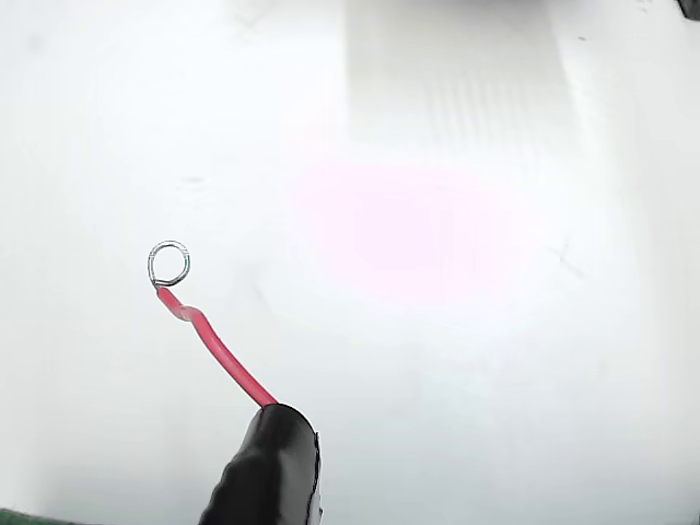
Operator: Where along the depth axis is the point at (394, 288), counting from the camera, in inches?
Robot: 10.0 inches
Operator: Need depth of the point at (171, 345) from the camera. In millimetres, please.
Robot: 241 millimetres
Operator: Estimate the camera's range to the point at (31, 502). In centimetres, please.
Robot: 21.3 centimetres
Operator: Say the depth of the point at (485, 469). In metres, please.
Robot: 0.228 metres
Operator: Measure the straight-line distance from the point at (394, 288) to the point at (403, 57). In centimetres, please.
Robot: 10.2 centimetres
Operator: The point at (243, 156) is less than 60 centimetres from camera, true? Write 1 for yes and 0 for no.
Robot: 1
